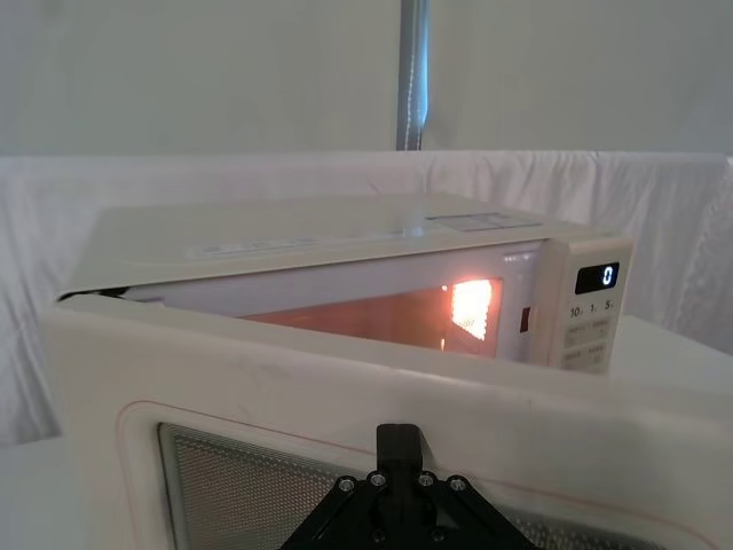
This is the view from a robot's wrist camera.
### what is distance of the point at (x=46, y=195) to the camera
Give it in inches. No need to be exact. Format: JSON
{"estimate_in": 20}

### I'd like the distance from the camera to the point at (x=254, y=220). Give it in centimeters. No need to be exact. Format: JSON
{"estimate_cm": 42}

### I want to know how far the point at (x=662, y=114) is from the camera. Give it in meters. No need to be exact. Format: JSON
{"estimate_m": 1.18}

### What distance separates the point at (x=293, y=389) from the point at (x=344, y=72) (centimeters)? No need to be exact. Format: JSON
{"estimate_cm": 77}

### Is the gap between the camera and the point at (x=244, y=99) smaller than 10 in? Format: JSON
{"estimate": false}

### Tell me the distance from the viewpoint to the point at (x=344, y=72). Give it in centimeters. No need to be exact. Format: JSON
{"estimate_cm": 82}

